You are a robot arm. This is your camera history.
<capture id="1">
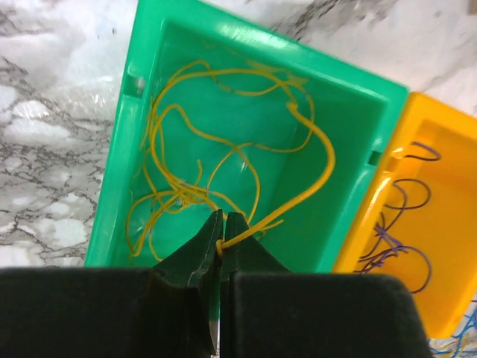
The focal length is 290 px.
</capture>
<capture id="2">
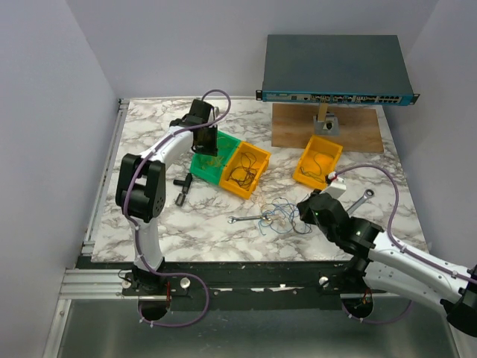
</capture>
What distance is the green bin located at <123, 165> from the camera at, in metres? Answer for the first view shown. 0.113
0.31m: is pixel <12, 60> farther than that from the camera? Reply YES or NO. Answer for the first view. NO
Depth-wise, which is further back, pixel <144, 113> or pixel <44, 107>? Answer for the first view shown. pixel <44, 107>
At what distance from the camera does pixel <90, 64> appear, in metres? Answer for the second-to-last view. 0.167
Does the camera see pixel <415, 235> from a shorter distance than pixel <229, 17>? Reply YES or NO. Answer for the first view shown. NO
